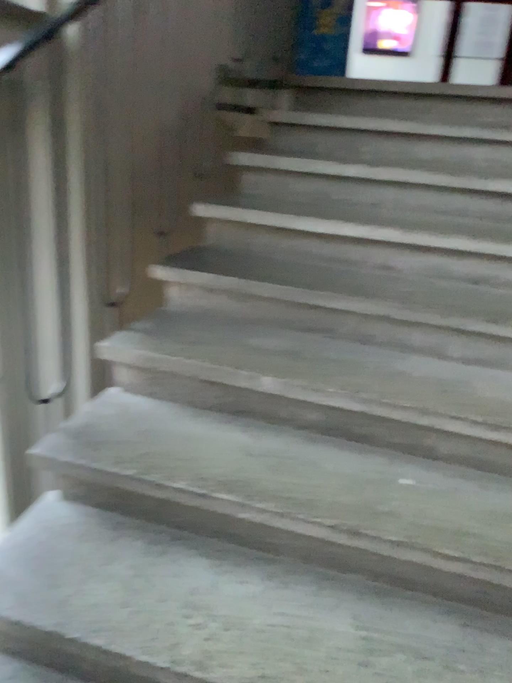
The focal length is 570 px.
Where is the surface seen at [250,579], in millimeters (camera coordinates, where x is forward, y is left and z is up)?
(1250, 10, -541)

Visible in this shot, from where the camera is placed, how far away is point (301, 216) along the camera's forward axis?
2.01 m

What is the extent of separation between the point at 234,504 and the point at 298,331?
2.14 feet

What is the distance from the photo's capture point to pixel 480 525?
1.23 meters

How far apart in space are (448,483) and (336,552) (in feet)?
1.10

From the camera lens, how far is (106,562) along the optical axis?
1.27 metres

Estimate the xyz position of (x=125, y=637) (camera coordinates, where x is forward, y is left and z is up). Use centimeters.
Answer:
(109, 25, -59)

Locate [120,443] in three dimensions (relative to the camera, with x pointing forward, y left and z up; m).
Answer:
(1.43, 0.34, -0.28)

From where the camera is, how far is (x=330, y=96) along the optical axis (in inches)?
105

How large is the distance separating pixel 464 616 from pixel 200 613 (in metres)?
0.55

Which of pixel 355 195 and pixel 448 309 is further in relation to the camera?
pixel 355 195

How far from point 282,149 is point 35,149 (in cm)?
101

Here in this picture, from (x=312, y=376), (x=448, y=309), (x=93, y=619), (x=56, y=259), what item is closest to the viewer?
(x=93, y=619)

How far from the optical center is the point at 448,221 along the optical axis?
2.02 metres

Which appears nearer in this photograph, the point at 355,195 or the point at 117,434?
the point at 117,434

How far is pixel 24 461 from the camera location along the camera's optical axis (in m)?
2.14

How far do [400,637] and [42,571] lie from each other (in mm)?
767

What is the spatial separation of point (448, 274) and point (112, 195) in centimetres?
130

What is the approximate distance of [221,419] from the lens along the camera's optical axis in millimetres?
1577

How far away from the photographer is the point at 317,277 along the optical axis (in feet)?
6.06

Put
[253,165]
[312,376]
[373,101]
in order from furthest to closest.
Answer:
[373,101]
[253,165]
[312,376]

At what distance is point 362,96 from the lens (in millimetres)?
2654

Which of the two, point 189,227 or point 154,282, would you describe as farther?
point 189,227
